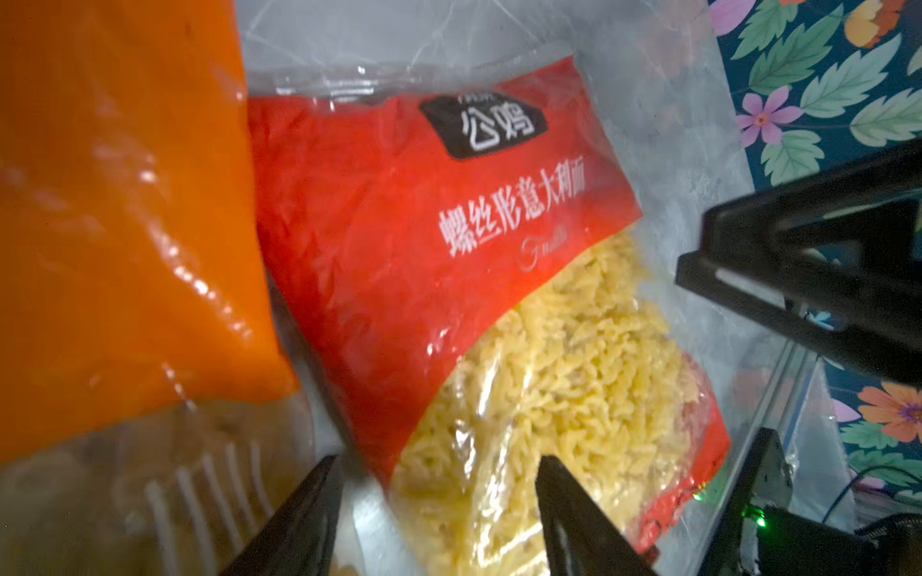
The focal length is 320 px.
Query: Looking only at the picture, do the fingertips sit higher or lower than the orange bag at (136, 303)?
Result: Lower
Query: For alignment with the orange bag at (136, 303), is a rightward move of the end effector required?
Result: No
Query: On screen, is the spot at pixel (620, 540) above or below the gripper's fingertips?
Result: Below
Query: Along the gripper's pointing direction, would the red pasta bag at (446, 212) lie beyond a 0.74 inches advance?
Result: Yes
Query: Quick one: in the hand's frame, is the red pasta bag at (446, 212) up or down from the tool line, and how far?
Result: 2.5 inches up
